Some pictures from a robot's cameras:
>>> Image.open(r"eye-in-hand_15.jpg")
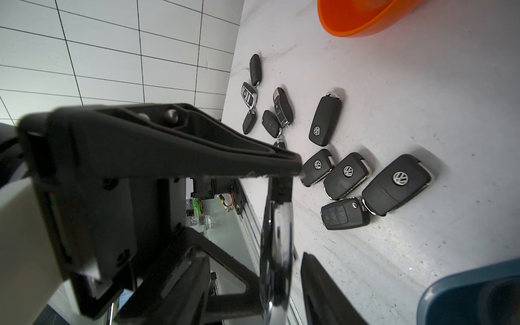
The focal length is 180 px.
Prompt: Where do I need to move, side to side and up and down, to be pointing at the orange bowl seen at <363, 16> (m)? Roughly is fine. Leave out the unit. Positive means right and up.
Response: (+0.12, +0.13)

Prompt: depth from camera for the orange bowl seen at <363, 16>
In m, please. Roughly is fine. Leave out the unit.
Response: 0.20

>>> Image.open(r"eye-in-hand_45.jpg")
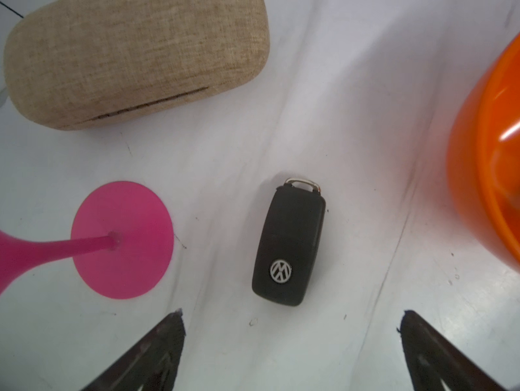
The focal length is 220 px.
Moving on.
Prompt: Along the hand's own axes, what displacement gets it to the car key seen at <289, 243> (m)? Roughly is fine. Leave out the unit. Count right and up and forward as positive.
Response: (+0.00, +0.01, +0.04)

